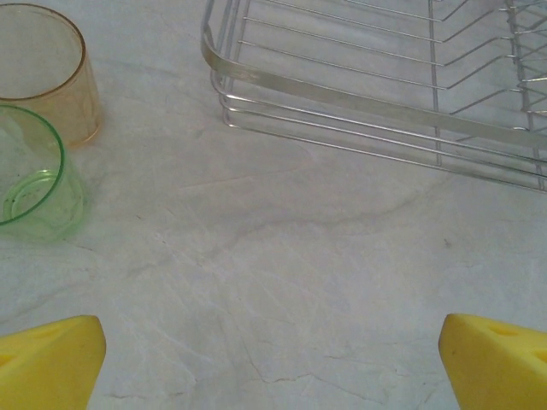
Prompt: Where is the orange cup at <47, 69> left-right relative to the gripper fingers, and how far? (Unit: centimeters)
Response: 16.1 cm left.

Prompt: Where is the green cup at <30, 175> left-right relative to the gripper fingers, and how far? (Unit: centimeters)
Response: 17.6 cm left.

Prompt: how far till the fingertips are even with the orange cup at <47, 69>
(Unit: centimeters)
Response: About 19.3 cm.

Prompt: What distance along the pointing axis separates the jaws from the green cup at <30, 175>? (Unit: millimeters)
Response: About 162 mm.

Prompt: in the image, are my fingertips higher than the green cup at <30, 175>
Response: No.

